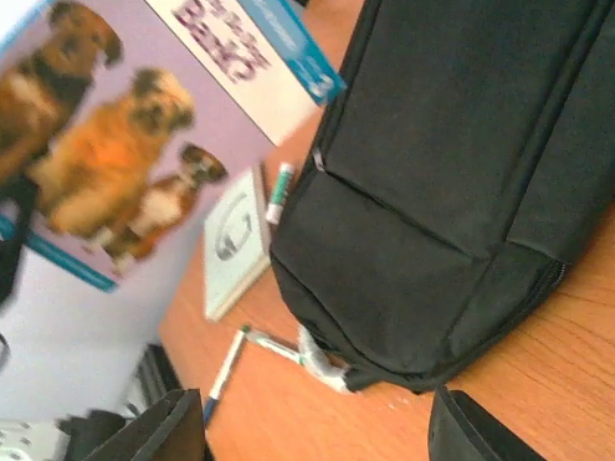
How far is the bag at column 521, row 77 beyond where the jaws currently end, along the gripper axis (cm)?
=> Estimated 26.3 cm.
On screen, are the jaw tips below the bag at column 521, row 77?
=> Yes.
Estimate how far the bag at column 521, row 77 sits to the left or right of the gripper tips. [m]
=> Probably 0.132 m right.
